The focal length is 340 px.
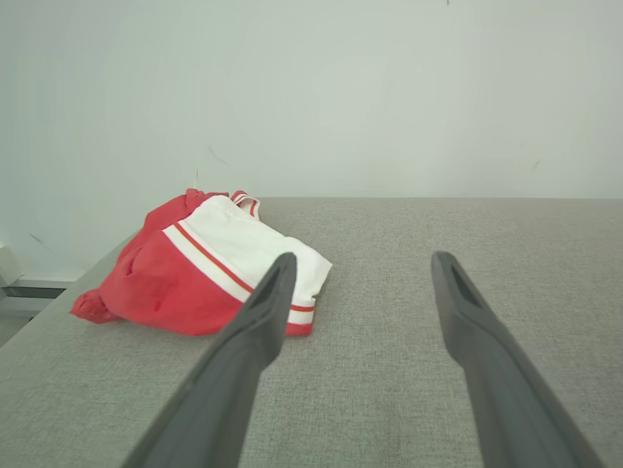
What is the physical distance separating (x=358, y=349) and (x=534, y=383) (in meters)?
0.176

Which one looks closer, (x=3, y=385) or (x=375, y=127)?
(x=3, y=385)

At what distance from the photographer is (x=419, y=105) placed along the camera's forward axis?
0.554 m

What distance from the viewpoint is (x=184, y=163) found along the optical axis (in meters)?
0.675

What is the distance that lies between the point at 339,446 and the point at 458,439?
0.066 metres

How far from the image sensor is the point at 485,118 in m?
0.542

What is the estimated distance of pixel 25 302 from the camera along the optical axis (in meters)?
0.806

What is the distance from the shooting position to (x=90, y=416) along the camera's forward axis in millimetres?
219

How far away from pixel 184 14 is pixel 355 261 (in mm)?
504

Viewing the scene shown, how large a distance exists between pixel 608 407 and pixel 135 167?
30.28 inches

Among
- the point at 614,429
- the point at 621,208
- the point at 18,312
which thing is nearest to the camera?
the point at 614,429

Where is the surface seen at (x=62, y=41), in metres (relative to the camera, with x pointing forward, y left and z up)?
(0.617, 0.416, 0.322)

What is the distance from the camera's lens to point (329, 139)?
1.989 feet

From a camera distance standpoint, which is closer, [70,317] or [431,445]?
[431,445]

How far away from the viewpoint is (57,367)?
0.261m

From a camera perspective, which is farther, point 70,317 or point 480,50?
point 480,50

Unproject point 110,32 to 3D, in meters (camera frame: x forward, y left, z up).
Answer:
(0.596, 0.326, 0.329)

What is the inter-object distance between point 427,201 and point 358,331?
250 mm

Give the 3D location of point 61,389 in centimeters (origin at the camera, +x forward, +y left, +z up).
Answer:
(24.2, 17.1, -10.7)

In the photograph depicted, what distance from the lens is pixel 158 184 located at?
704 millimetres

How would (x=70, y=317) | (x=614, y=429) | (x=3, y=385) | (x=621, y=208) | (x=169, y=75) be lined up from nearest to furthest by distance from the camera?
(x=614, y=429) → (x=3, y=385) → (x=70, y=317) → (x=621, y=208) → (x=169, y=75)

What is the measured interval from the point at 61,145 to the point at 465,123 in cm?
75.3

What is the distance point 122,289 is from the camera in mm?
251
